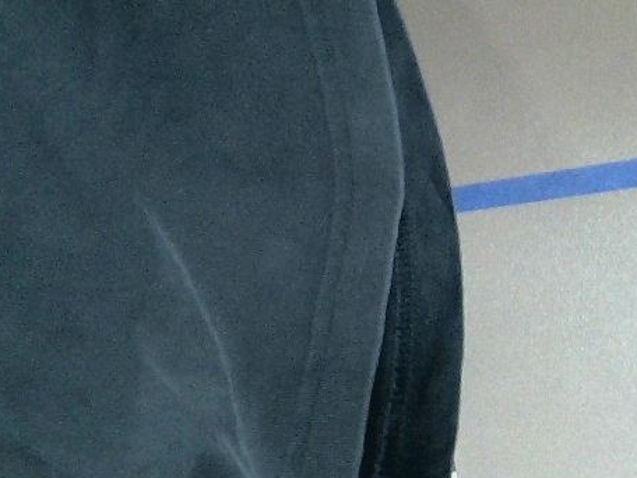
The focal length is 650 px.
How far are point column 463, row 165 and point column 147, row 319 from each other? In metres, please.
0.144 metres

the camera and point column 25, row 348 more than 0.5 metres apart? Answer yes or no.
no

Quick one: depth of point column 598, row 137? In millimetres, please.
225 millimetres

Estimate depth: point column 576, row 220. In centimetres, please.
23.8 centimetres

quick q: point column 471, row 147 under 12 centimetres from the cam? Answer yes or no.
no

